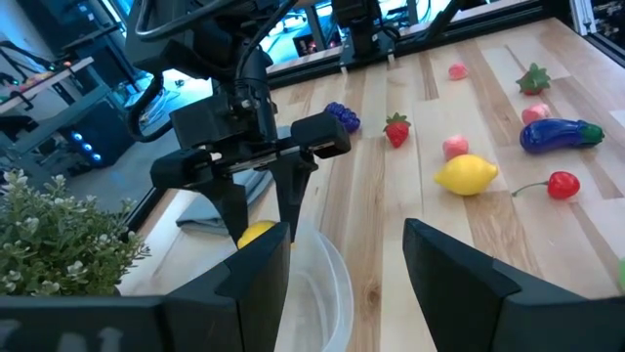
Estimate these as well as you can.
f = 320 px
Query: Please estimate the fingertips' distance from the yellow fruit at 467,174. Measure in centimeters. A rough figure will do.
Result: 27 centimeters
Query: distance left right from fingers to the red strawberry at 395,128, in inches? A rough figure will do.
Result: right: 4 inches
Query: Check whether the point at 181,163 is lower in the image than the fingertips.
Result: no
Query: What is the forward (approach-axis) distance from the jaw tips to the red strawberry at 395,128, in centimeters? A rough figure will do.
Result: 35 centimeters
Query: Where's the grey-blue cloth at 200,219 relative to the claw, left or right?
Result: left
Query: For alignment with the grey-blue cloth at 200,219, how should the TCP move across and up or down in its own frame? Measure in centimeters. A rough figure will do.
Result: left: 17 centimeters, then down: 15 centimeters
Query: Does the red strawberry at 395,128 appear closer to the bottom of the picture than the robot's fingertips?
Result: no
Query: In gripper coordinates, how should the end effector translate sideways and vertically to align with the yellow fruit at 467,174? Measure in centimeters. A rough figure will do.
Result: right: 15 centimeters, then down: 5 centimeters
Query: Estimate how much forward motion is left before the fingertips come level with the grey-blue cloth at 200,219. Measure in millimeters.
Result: 302 millimeters
